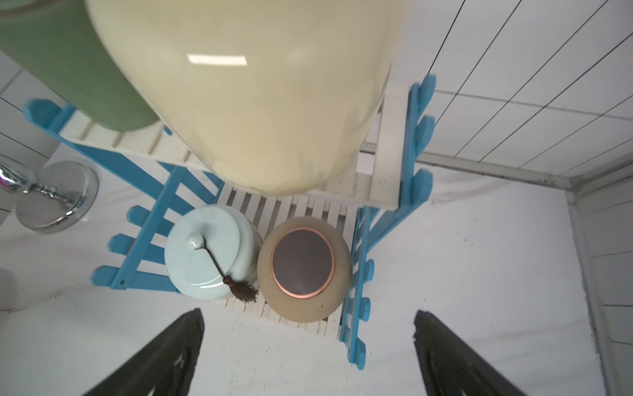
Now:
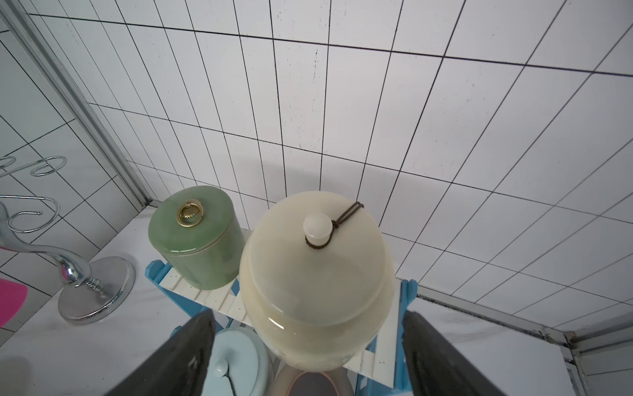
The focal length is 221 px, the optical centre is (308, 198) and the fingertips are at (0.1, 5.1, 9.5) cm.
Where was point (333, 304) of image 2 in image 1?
out of view
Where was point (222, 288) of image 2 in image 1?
[150, 128]
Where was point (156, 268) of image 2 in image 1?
[48, 113]
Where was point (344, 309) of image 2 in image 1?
out of view
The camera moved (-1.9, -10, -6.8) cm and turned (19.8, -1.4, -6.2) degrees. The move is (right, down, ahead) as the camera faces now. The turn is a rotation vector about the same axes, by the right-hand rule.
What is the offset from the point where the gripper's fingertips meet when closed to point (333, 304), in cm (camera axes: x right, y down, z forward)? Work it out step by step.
Match in image 1: out of view, so can't triangulate
Depth by eye ≈ 13.8 cm
Right of the camera ≈ 1.6 cm
Down from the camera ≈ 6.1 cm
Offset = (right, down, depth) - fingertips = (1.6, 6.1, 13.8) - (0.1, 5.1, 9.5) = (1.5, 1.0, 4.3) cm
Would closing now pinch that exact spot? no
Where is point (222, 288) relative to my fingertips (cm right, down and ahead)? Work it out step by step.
Match in image 1: (150, 128)
Lens distortion: small, but non-square pixels can throw off triangulation
Depth by eye ≈ 26.2 cm
Right of the camera ≈ -10.1 cm
Down from the camera ≈ 9.9 cm
Offset = (right, down, depth) - fingertips = (-10.1, 9.9, 26.2) - (0.1, 5.1, 9.5) = (-10.2, 4.8, 16.7) cm
Would closing now pinch that exact spot? no
